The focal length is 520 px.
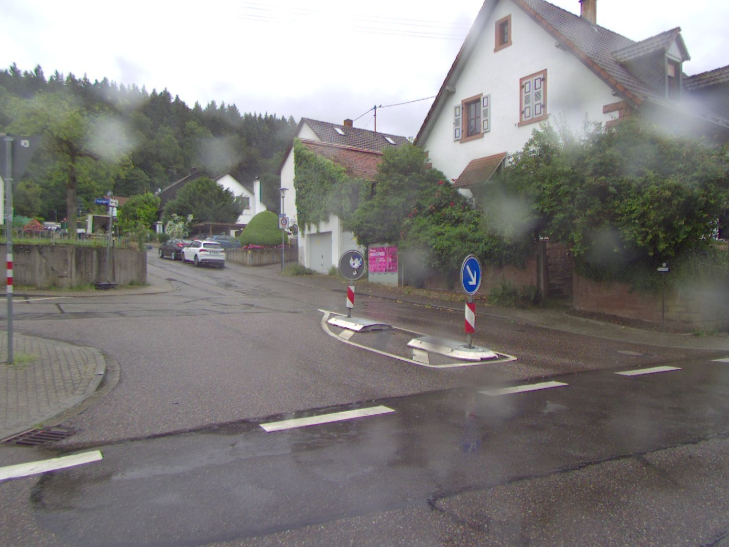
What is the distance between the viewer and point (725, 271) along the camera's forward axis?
1389 centimetres

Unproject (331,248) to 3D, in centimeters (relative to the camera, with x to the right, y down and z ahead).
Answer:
(-170, -120, 2589)

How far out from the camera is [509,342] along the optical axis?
895 centimetres

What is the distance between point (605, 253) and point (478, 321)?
755 centimetres

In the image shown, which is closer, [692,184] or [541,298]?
[692,184]

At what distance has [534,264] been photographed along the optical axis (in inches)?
654

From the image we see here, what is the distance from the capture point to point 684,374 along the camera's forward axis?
533 inches

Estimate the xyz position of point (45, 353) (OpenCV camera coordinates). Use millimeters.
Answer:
(-4401, 1054, 6798)

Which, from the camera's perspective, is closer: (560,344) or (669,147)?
(560,344)

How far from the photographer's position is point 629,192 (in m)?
12.8

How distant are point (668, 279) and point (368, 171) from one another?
15.6 meters

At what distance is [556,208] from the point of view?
13.5 meters

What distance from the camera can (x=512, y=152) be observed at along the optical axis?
15.7 meters

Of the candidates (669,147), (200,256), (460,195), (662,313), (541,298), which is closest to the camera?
(669,147)

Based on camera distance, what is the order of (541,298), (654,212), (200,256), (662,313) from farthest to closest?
(200,256) → (541,298) → (662,313) → (654,212)

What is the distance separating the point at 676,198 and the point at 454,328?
7160 millimetres

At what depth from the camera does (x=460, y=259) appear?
888 centimetres

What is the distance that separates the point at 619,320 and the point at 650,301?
1.13m

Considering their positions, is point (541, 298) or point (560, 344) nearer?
point (560, 344)

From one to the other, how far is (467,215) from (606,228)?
19.6 ft

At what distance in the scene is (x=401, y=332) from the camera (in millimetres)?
9380

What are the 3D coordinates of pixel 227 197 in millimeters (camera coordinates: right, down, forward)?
(-13495, -7189, 49636)

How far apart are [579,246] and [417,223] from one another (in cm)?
736
